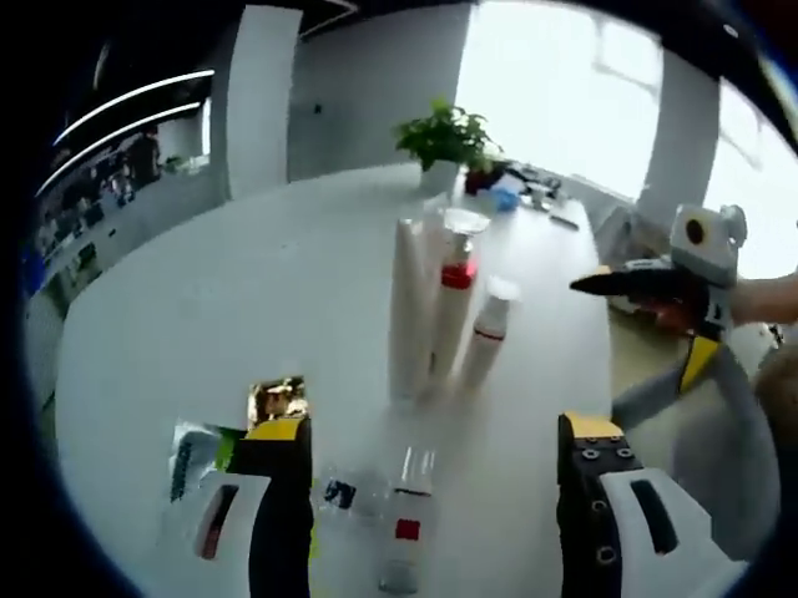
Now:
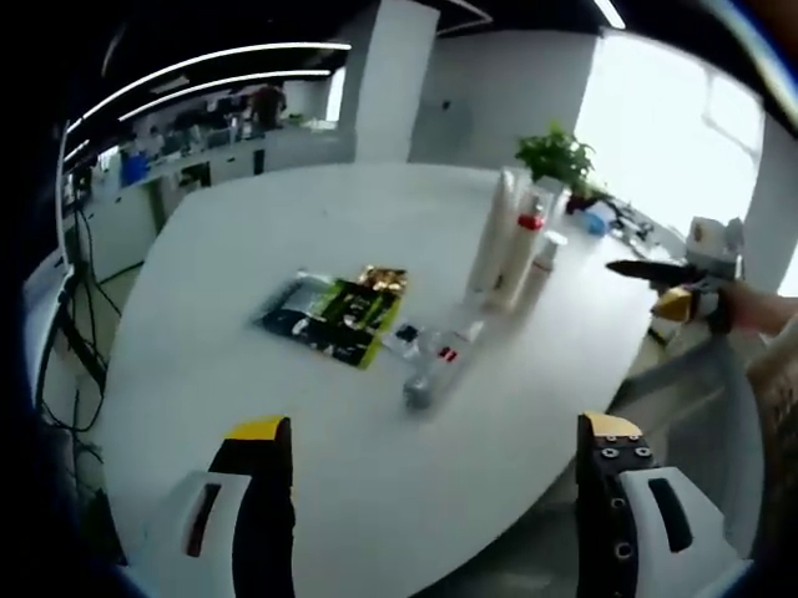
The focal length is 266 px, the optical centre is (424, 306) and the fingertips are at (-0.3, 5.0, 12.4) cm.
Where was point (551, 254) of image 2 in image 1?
[500, 315]
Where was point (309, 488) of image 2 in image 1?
out of view
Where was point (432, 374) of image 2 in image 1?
[400, 563]
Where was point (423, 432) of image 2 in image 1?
out of view
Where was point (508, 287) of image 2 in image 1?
[445, 365]
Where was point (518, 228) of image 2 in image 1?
[443, 292]
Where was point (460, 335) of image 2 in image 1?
[414, 491]
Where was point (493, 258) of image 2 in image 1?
[418, 346]
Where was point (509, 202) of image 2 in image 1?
[421, 263]
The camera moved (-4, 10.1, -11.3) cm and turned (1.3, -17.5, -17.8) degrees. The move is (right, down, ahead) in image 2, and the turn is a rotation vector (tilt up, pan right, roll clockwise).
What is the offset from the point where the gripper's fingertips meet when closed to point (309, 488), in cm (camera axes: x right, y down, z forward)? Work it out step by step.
In image 1: out of view, so can't triangulate
Estimated depth ≈ 15.0 cm
Right of the camera ≈ -8.6 cm
Down from the camera ≈ 13.7 cm
Offset = (right, down, depth) - fingertips = (-8.6, 13.7, 15.0) - (-0.3, 5.0, 12.4) = (-8.3, 8.7, 2.6) cm
Between the fingers? no
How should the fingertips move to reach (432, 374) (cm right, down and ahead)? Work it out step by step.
In image 1: (400, 563)
Lens distortion: too large to triangulate
Estimated depth ≈ 22.2 cm
Right of the camera = (x - centre x) · depth / focal length = (432 - 424) · 22.2 / 266 = 0.7 cm
Down from the camera = (y - centre y) · depth / focal length = (374 - 306) · 22.2 / 266 = 5.7 cm
Offset = (right, down, depth) - fingertips = (0.7, 5.7, 22.2) - (-0.3, 5.0, 12.4) = (1.0, 0.7, 9.8) cm
Between the fingers? no
